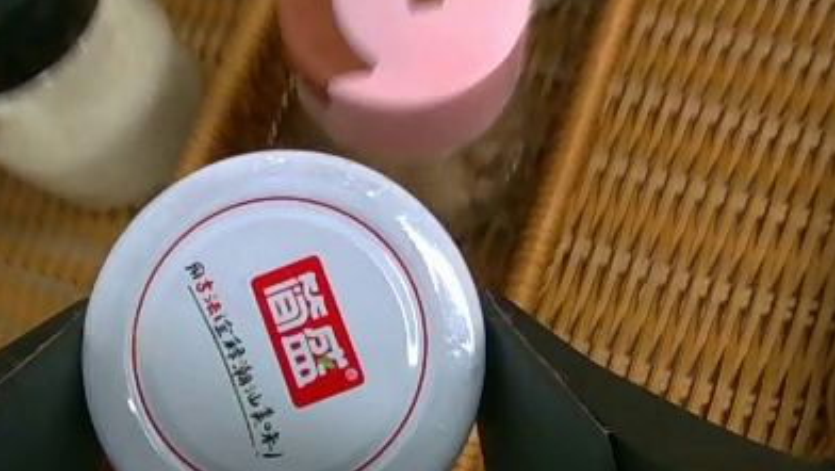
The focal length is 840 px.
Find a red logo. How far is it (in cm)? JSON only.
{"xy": [295, 295], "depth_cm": 12.4}
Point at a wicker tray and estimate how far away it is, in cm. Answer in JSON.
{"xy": [767, 246], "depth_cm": 23.6}
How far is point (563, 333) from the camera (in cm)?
23.9
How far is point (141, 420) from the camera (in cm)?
12.3
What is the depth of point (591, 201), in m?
0.246
